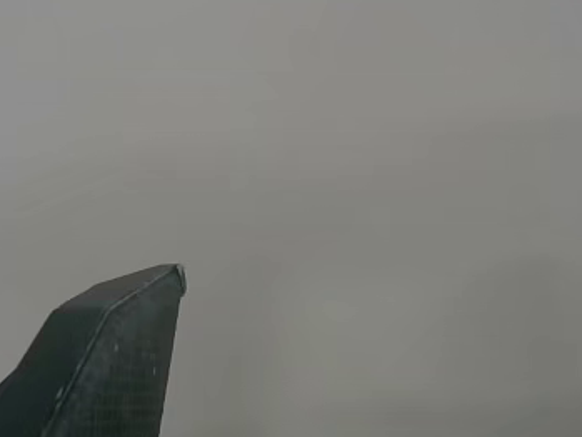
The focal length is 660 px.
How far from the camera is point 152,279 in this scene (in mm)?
90

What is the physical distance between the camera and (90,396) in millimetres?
66

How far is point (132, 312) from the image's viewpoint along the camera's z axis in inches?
3.18

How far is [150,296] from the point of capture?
0.088 metres

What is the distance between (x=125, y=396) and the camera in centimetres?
7.5

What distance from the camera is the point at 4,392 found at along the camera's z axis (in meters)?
0.064
